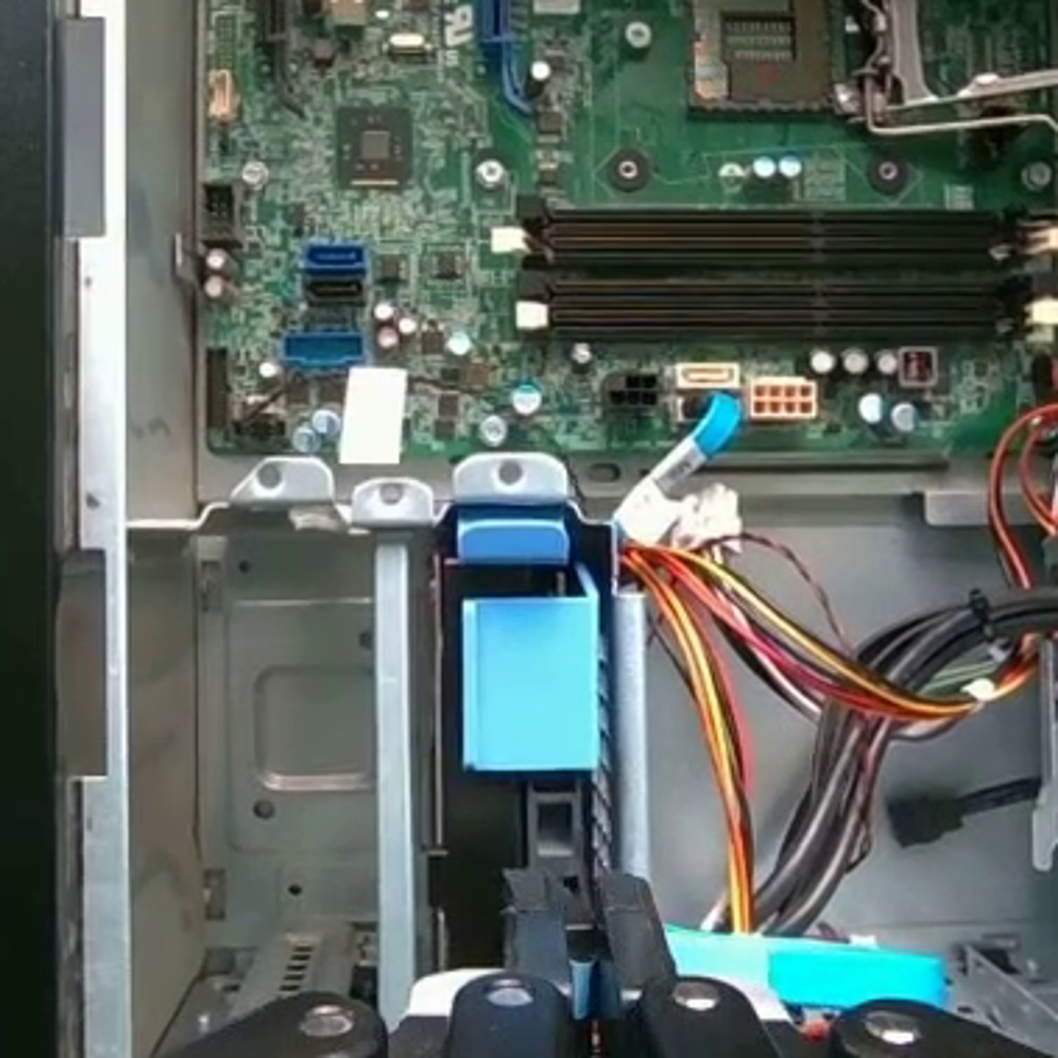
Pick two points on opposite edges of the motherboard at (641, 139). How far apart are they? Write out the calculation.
True size ≈ 24.4 cm
Opposite edges: (205, 139), (1056, 139)
Size in the image = 1056 - 205 = 851 px
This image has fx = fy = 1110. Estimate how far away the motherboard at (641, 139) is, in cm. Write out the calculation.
Depth = focal length · true size / size in the image = 1110 · 24.4 / 851 = 31.8 cm
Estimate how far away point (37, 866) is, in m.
0.148
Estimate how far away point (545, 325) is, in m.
0.295
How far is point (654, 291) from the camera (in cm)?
30.7
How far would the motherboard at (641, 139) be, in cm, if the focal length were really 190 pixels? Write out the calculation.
Depth = focal length · true size / size in the image = 190 · 24.4 / 851 = 5.4 cm
